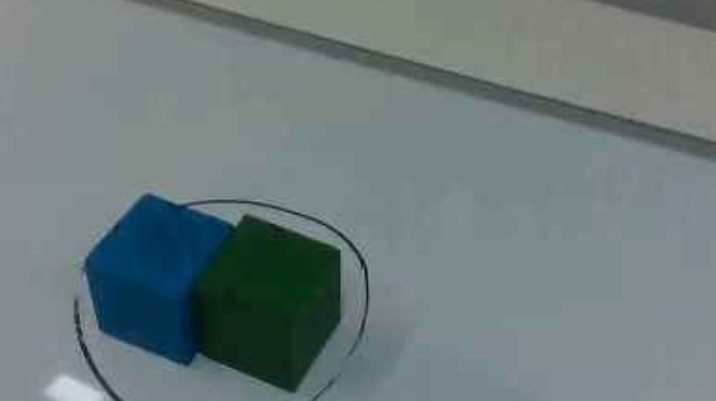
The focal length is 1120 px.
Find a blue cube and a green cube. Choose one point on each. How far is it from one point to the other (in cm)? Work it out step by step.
Blue cube: at (143, 268), depth ≈ 49.1 cm
Green cube: at (271, 287), depth ≈ 48.3 cm
Difference across the image ≈ 5.7 cm
Depth difference = 49.1 − 48.3 = 0.8 cm
Straight-line distance = √(difference across the image² + depth difference²) = √(5.7² + 0.8²) = 5.8 cm
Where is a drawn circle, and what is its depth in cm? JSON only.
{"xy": [204, 398], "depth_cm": 50.3}
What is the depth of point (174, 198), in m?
0.600
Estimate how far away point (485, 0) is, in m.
0.746
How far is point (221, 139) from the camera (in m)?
0.637
